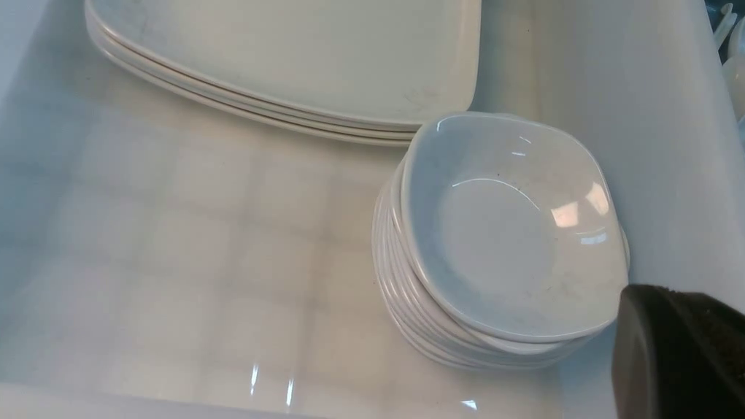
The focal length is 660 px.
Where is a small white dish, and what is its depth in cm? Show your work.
Pixel: (513, 233)
Edges: (499, 115), (525, 342)
Span in pixels = sqrt((525 - 499)**2 + (342 - 115)**2) = 228 px
Real span ~ 12.4 cm
Depth = focal length * real span / span in pixels = 660 * 12.4 / 228 = 35.9 cm
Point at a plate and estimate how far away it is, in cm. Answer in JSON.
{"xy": [311, 14], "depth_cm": 42.1}
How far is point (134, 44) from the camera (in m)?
0.347
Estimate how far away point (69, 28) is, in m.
0.390
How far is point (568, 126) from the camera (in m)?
0.457
